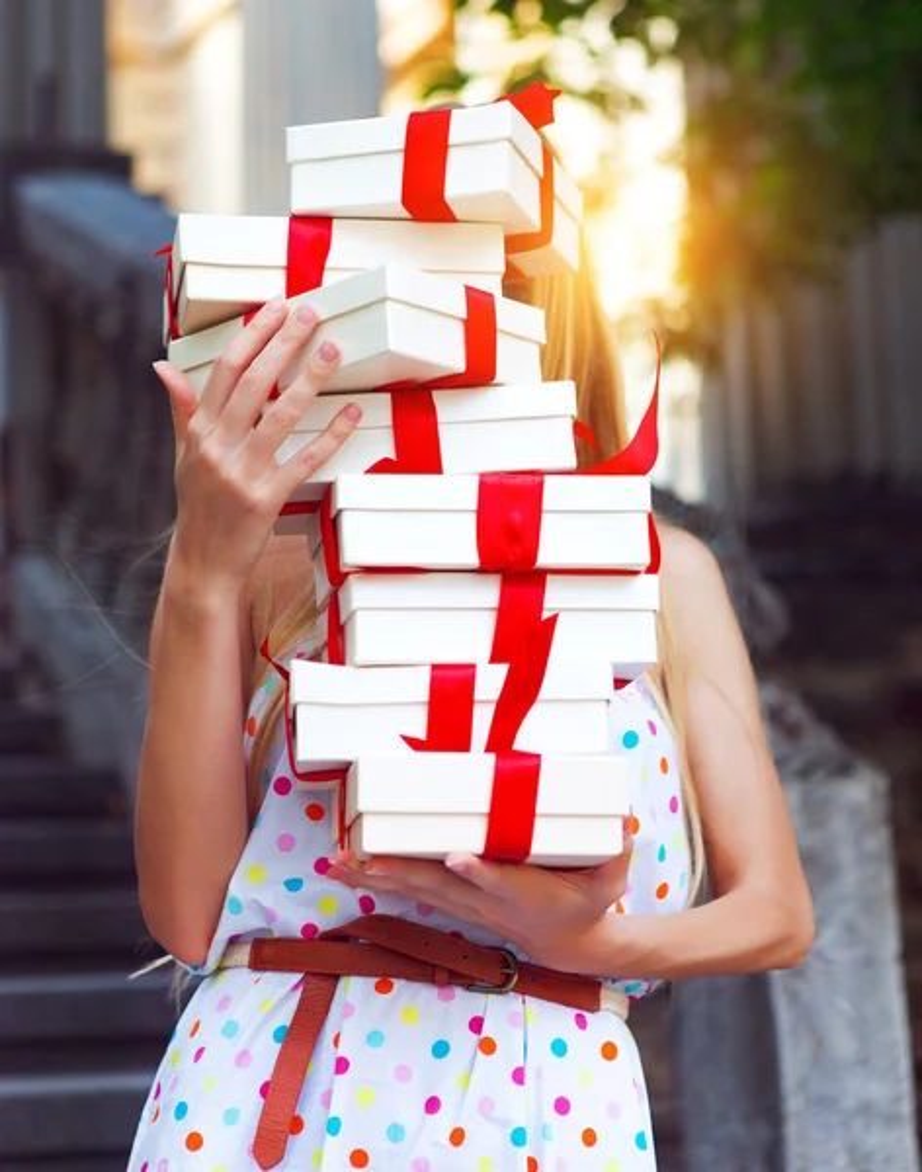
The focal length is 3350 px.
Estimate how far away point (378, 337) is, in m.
2.044
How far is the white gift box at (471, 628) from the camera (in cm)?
204.7
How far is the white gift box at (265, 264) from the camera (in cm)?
208.9
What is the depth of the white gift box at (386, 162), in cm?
209.9
